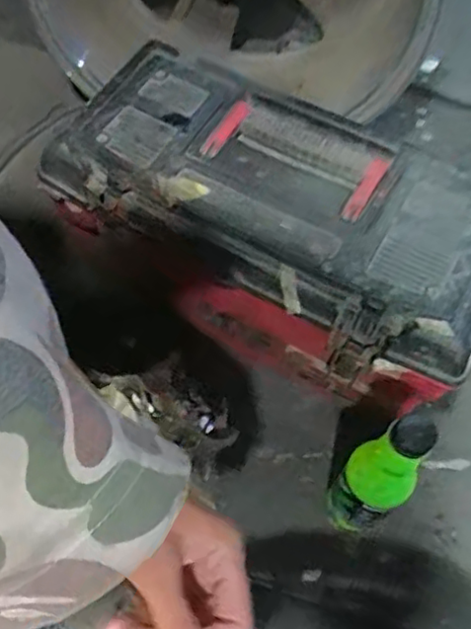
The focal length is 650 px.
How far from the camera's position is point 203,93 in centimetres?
64.4

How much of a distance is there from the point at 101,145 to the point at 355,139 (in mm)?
234

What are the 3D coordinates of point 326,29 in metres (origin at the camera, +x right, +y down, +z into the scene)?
(0.117, -0.373, 0.881)

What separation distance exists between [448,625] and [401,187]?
0.392 meters

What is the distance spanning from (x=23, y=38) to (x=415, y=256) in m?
0.781

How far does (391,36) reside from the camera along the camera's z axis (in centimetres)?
79.5

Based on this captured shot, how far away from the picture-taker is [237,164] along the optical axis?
0.589 meters

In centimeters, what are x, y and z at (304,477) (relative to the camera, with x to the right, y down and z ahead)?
(6.8, 16.2, 65.1)

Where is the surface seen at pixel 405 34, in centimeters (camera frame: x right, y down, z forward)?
(19.1, -31.8, 77.1)

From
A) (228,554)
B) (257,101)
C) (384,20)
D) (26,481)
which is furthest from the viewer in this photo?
(384,20)

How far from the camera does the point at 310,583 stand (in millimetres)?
604

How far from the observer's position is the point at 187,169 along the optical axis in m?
0.582

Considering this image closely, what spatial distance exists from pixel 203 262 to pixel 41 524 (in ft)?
1.420

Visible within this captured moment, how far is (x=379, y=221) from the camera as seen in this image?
559mm

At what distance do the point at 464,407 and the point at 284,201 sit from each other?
1.048ft

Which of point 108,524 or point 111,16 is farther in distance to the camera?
point 111,16

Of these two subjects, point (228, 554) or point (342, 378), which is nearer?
point (228, 554)

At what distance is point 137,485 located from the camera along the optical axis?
158 millimetres

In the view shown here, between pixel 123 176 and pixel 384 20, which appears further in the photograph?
pixel 384 20

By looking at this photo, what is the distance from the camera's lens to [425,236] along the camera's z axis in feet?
1.800

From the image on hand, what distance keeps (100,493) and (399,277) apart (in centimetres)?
42.3

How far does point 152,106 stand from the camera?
62.6cm

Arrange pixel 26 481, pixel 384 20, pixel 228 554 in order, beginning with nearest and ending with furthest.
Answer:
pixel 26 481, pixel 228 554, pixel 384 20
